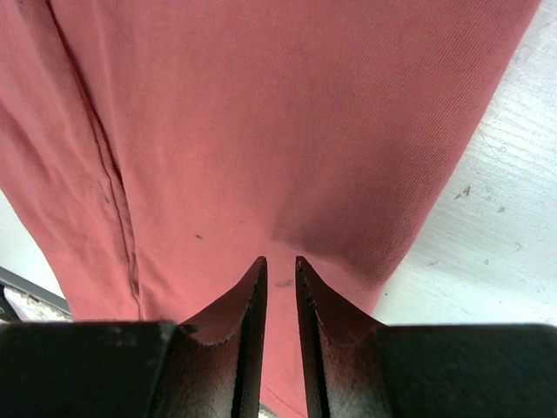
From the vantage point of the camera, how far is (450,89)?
0.328ft

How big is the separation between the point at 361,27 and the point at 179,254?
147 millimetres

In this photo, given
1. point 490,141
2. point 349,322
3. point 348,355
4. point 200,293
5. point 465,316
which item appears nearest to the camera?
point 348,355

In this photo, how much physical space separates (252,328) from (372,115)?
7.8cm

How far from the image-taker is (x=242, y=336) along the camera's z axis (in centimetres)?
6.8

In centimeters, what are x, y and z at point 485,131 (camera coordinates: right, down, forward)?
(6.3, -2.6, 10.7)

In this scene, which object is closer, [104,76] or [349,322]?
[349,322]

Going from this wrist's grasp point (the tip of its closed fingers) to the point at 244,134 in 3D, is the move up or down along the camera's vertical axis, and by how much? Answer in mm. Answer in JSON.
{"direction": "up", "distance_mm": 49}

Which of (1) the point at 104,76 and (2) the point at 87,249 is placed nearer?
(1) the point at 104,76

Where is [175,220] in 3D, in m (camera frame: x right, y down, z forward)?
(-0.058, 0.003, 0.179)

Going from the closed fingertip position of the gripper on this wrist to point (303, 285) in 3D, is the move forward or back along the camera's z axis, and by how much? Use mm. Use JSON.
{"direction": "back", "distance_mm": 38}

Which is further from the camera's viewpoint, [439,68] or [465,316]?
[465,316]

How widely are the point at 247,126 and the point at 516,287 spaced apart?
0.127 metres

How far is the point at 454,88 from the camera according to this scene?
99mm

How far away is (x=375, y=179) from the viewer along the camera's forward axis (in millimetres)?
126

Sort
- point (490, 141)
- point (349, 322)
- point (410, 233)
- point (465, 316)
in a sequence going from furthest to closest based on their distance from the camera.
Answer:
point (465, 316)
point (410, 233)
point (490, 141)
point (349, 322)

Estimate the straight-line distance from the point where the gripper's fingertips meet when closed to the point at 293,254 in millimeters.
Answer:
15

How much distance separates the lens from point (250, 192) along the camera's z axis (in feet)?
0.497

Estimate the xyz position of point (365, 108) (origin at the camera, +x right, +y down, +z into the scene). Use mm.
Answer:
(26, -35, 113)

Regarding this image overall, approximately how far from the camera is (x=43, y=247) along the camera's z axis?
24.7 cm

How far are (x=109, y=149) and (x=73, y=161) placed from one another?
26 millimetres

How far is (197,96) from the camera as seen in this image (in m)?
0.133

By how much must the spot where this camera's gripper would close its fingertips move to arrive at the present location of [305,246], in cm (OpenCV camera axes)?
(1.1, -0.4, 0.7)

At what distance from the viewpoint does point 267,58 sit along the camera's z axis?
114 millimetres

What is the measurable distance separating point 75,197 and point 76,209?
0.011 m

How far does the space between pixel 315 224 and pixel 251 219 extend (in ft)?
0.103

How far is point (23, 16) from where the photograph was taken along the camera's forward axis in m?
0.135
